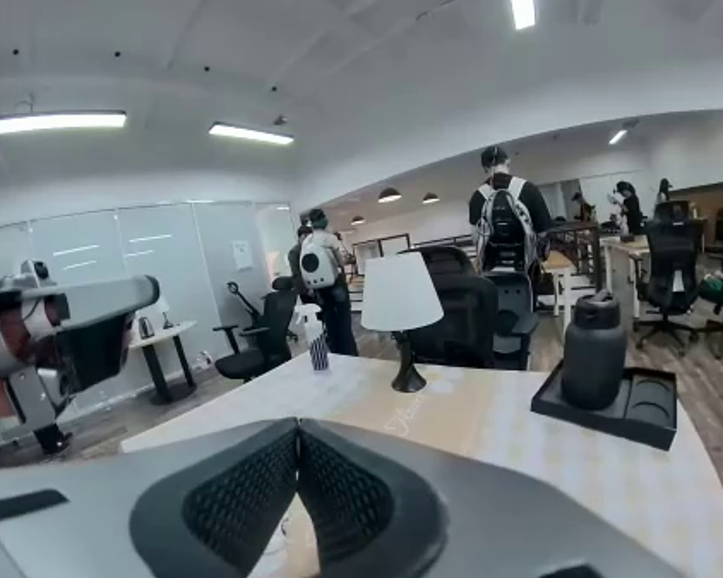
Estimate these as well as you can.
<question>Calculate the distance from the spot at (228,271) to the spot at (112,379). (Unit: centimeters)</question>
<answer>Around 222.2 centimeters.</answer>
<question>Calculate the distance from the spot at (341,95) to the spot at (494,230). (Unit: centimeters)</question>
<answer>Around 370.8 centimeters.</answer>
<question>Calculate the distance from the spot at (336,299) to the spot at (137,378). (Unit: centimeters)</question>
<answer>Around 265.6 centimeters.</answer>
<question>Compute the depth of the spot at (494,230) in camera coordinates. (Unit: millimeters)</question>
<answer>Estimated at 1442 millimeters.</answer>
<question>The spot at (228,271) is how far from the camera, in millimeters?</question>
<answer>It's about 3581 millimeters away.</answer>
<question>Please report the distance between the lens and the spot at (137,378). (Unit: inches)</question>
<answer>It's roughly 90.8 inches from the lens.</answer>
